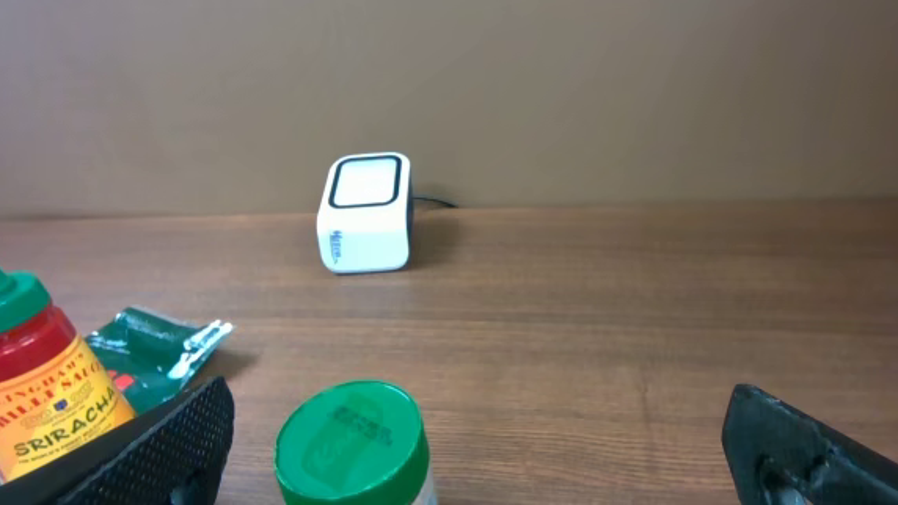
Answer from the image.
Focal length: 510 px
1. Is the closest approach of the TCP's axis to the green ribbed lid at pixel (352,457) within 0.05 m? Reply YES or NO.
NO
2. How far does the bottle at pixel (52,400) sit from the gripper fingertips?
My estimate: 0.254 m.
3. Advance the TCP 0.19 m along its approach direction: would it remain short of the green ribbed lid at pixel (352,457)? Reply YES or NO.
NO
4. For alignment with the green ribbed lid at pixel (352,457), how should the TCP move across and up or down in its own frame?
Move 0.053 m to the left and 0.107 m down.
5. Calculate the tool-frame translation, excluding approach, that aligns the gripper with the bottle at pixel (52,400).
In the gripper's own frame, pointing the fingers straight at the bottle at pixel (52,400) calls for a shift of 0.203 m to the left and 0.106 m down.
